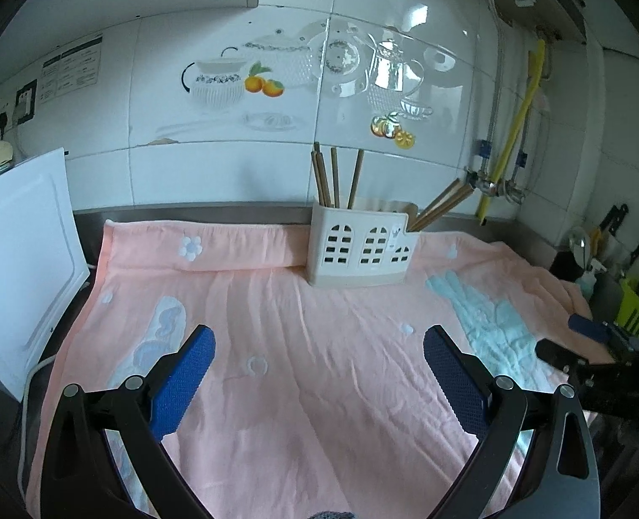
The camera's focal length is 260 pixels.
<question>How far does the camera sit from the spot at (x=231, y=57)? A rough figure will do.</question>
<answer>Approximately 30 cm.</answer>
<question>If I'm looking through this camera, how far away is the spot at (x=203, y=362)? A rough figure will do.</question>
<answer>Approximately 10 cm.</answer>
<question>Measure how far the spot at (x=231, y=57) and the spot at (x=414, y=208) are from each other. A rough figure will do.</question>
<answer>Approximately 42 cm.</answer>
